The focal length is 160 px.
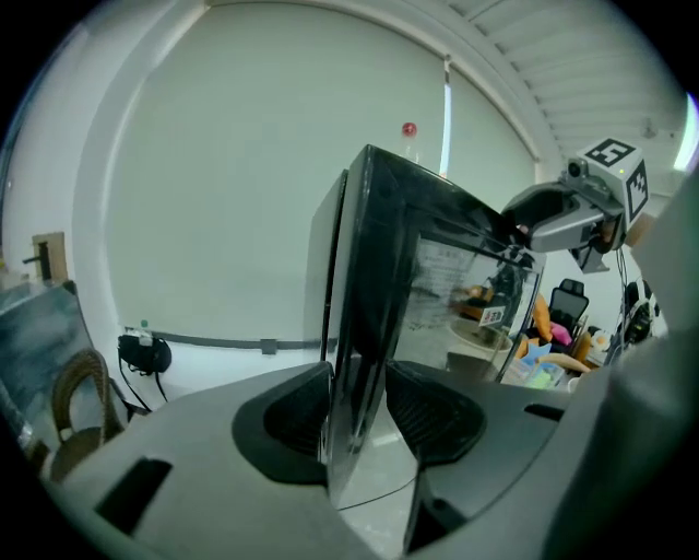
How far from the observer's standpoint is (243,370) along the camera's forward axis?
63.5 cm

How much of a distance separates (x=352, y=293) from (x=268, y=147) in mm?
763

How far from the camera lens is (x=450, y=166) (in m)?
0.796

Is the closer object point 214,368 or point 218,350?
point 214,368

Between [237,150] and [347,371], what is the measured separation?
32.41 inches

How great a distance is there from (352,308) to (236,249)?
0.713 meters

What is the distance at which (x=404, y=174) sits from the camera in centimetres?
8.3

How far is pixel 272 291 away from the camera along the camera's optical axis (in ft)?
2.282

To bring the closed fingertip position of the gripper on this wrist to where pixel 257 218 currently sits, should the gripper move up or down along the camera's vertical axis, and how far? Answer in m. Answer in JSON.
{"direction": "up", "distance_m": 0.302}

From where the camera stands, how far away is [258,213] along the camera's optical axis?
0.580 meters

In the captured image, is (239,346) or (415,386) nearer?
(415,386)

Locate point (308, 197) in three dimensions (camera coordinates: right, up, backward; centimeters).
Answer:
(-19.2, 34.1, -62.5)

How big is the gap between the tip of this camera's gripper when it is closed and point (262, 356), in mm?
867

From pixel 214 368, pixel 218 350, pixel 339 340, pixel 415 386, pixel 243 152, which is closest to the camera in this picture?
pixel 415 386

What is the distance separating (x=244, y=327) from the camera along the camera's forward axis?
698 millimetres

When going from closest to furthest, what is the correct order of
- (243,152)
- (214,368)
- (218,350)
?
(243,152) < (214,368) < (218,350)

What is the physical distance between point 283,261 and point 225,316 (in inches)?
15.46

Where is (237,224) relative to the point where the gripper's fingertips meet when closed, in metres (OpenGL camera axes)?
(-0.481, 0.277, -0.455)

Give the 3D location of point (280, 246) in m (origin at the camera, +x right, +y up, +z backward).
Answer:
(-0.315, 0.141, -0.650)

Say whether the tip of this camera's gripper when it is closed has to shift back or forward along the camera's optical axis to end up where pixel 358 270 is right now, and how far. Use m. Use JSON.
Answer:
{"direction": "back", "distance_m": 0.020}

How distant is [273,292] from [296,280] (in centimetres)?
11.9

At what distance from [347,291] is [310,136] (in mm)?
778

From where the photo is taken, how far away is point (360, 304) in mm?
95

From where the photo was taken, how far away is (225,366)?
0.612 m

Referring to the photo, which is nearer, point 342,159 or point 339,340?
point 339,340

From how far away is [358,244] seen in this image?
0.086 m

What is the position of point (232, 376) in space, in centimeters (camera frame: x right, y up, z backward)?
(-56.0, -43.9, -58.6)
